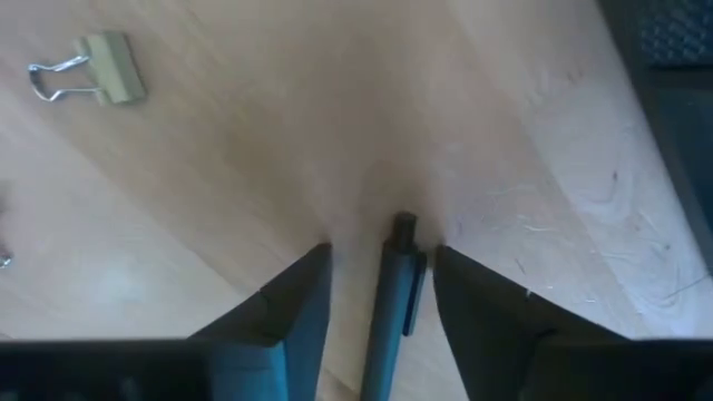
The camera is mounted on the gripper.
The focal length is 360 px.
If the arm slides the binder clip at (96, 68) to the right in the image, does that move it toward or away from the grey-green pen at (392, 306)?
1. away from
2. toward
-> 2
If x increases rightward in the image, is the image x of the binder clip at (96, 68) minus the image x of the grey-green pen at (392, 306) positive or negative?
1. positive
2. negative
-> 2
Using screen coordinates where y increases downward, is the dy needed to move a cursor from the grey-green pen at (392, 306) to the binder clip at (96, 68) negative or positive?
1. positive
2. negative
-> 2
